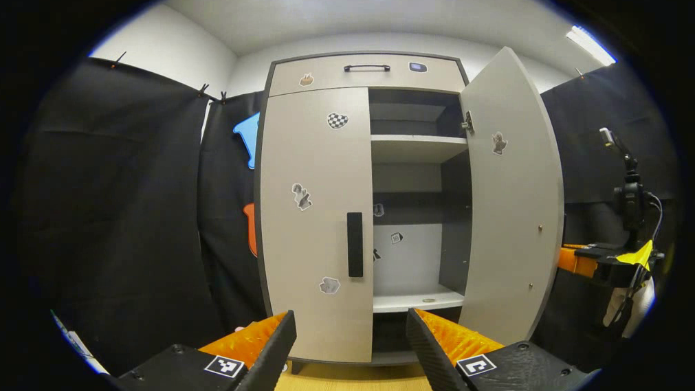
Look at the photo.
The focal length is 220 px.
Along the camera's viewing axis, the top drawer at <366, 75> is 471mm out.
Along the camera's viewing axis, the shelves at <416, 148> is 526mm out.
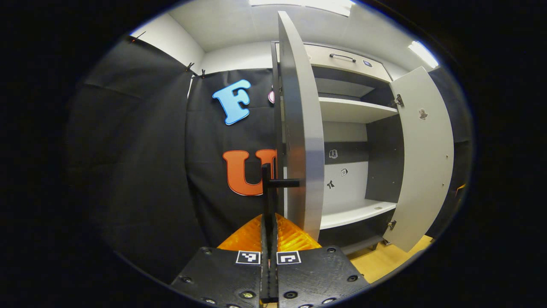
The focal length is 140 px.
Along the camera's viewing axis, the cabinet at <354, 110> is 390mm out.
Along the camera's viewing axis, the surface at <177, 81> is 566mm out.
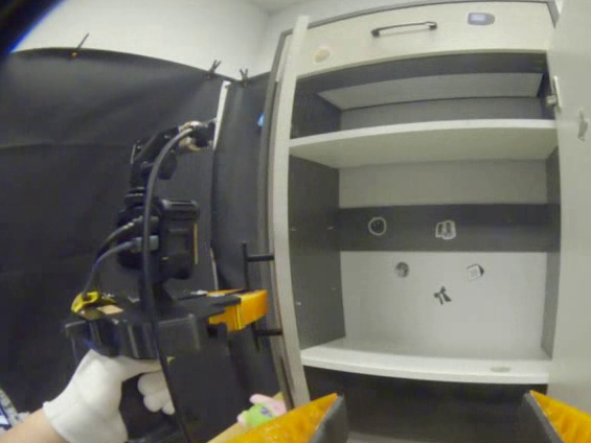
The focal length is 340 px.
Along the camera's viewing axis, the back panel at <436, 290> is 675mm out.
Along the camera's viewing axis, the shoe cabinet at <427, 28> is 472mm out.
